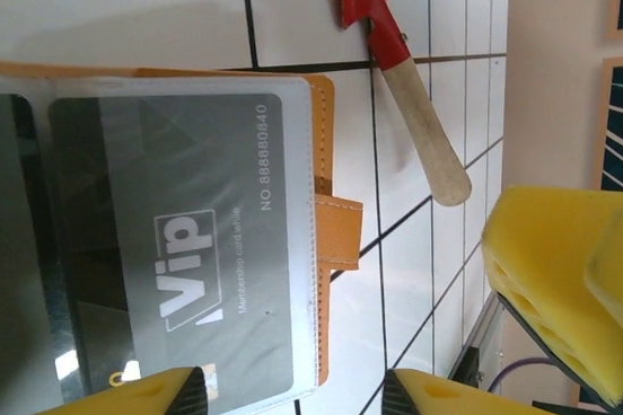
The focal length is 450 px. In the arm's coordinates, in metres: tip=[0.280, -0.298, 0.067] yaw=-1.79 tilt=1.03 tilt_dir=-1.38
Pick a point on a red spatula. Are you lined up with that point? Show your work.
Red spatula: pixel (397, 54)
Spot straight below the gripper: (176, 351)
Gap right in the picture ~ 0.152 m
Gap up in the picture ~ 0.107 m
Picture right, in the arm's axes = (cos(yaw), sin(yaw)) = (cos(-1.79), sin(-1.79)) = (-0.217, -0.976)
Picture up, in the arm's axes = (-sin(yaw), cos(yaw)) = (0.976, -0.217)
Move = gap right * picture right + gap up * picture up = 0.152 * (-0.217, -0.976) + 0.107 * (0.976, -0.217) = (0.071, -0.172) m
Goal = tip + move = (0.280, -0.298) + (0.071, -0.172) = (0.351, -0.470) m
Length of the move = sqrt(0.071**2 + (-0.172)**2) = 0.186 m
Lined up (within 0.02 m)? 0.186 >= 0.02, so no
